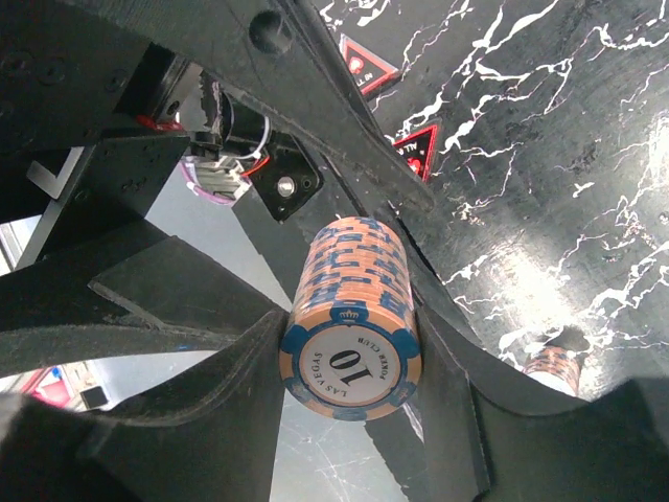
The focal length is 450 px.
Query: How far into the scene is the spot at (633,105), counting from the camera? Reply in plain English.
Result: From the viewpoint of this photo, the spot at (633,105) is 301 millimetres away.
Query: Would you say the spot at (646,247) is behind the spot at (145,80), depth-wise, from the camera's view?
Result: Yes.
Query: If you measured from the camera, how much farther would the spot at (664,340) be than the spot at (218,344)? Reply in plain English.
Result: Compared with the spot at (218,344), the spot at (664,340) is farther from the lens by 158 millimetres.
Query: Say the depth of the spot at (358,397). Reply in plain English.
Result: The camera is separated from the spot at (358,397) by 131 millimetres.
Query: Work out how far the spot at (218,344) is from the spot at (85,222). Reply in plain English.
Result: Measured point to point, the spot at (218,344) and the spot at (85,222) are 54 millimetres apart.
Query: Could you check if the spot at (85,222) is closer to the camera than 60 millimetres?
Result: No.
